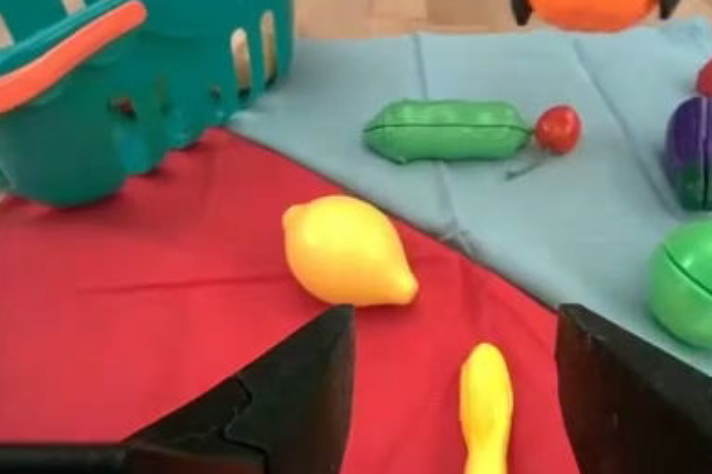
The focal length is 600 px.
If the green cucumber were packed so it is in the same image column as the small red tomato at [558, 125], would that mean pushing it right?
yes
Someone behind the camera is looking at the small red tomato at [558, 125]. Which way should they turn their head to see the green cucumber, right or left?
left
